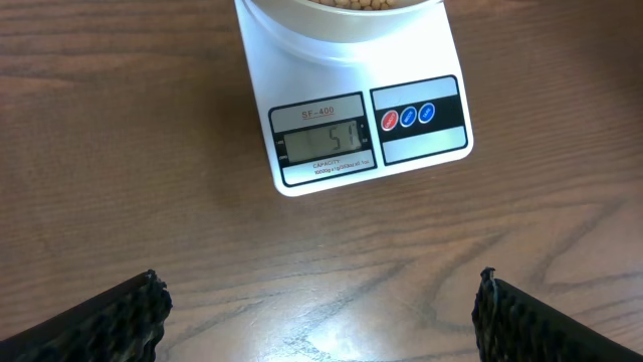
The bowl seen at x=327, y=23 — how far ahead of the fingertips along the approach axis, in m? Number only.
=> 0.111
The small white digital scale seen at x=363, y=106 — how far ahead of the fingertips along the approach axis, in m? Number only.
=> 0.159
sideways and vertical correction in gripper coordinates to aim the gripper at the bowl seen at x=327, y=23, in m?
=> right: 0.002 / up: 0.071
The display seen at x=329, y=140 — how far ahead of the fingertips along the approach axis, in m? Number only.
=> 0.145
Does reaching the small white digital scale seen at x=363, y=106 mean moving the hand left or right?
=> right
